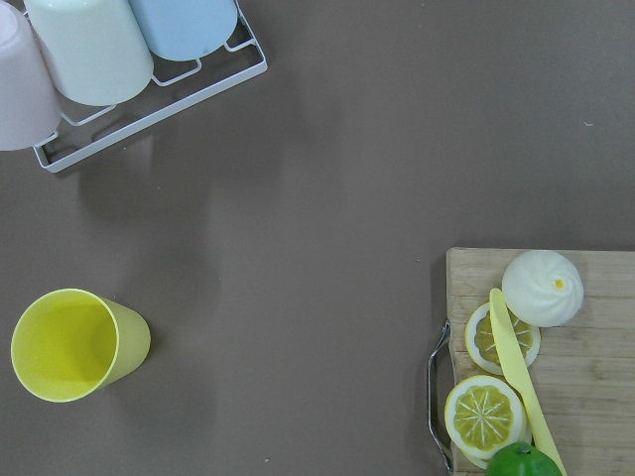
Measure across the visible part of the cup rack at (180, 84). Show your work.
Actual size: about 23.2 cm
Edges: (34, 149), (253, 34)
Apparent size = sqrt((253 - 34)^2 + (149 - 34)^2) = 247 px
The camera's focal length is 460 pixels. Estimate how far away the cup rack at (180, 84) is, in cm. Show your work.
Distance from the camera = focal length * actual size / apparent size = 460 * 23.2 / 247 = 43.2 cm
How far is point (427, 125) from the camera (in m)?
0.423
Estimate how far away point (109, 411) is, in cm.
38.4
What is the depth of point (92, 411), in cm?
38.4
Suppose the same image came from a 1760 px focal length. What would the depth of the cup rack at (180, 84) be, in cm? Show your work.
Distance from the camera = focal length * actual size / apparent size = 1760 * 23.2 / 247 = 165.3 cm
